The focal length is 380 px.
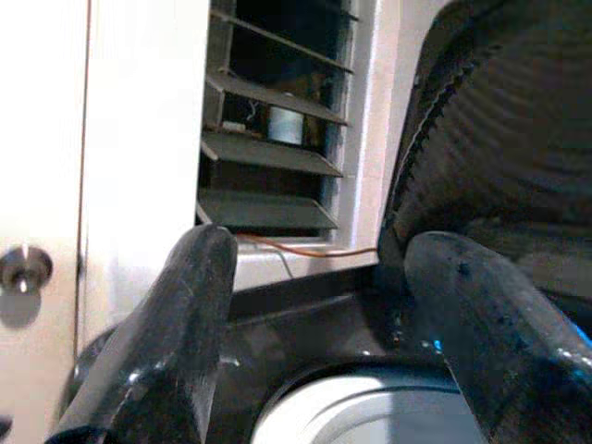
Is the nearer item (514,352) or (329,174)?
(514,352)

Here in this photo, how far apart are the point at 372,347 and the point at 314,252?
53.8cm

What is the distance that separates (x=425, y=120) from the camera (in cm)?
49.1

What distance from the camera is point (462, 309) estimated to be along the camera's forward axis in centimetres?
7.7

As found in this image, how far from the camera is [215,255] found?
3.28 inches

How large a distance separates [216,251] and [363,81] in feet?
3.442

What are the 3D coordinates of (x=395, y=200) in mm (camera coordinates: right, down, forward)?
(140, -23, 532)

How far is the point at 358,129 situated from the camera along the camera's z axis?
1.066 m

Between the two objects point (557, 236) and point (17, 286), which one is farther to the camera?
point (17, 286)

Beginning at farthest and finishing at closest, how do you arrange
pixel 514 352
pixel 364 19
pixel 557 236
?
pixel 364 19, pixel 557 236, pixel 514 352

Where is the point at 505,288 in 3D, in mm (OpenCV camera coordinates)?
(41, 14, 72)

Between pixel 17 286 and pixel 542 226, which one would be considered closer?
pixel 542 226

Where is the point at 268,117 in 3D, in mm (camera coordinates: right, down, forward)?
(-78, -271, 1029)

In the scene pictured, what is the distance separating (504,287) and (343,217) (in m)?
1.056

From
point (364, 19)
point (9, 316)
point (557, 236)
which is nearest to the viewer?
point (557, 236)

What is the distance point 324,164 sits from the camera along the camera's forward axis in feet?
3.627

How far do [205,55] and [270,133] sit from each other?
305 mm

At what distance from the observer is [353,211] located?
109.8 cm

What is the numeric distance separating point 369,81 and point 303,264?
530mm

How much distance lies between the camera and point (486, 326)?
69 mm

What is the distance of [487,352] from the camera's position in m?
0.068

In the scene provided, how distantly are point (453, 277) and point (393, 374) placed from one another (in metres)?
0.439

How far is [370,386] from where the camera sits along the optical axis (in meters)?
0.459
